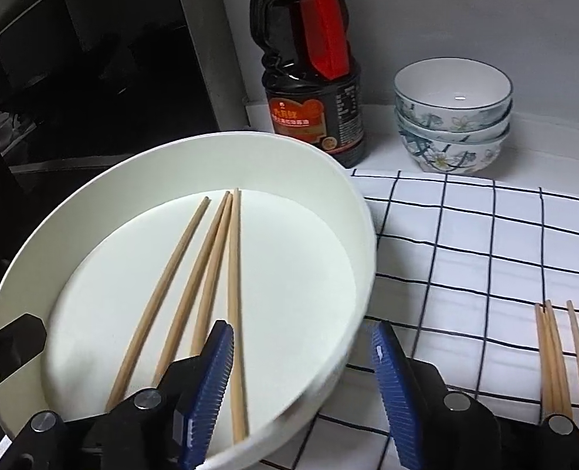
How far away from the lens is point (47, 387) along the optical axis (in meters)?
0.211

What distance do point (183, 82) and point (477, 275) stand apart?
363mm

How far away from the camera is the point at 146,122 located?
0.443 m

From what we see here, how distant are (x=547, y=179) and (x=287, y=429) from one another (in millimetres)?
365

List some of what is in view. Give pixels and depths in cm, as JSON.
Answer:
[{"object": "soy sauce bottle", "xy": [310, 55], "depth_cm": 30.9}, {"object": "checked cloth", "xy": [535, 260], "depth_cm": 24.2}, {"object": "round white dish", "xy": [348, 201], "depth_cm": 22.7}]

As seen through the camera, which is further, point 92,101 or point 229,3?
point 92,101

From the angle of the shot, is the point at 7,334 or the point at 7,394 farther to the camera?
the point at 7,394

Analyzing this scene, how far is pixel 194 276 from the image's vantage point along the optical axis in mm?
261

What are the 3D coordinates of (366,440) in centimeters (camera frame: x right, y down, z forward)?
(4.4, 11.8, 18.0)

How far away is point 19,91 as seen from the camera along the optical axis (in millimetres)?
489

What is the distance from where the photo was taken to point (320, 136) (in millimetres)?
344

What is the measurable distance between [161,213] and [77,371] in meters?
0.170

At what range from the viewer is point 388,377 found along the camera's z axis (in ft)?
0.315

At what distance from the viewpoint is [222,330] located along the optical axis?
0.370 feet

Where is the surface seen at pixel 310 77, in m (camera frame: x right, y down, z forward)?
(0.018, -0.147, 0.313)

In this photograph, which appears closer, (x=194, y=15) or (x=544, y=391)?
(x=544, y=391)

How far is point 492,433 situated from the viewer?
0.197 ft

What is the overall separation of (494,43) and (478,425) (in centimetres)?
38.9
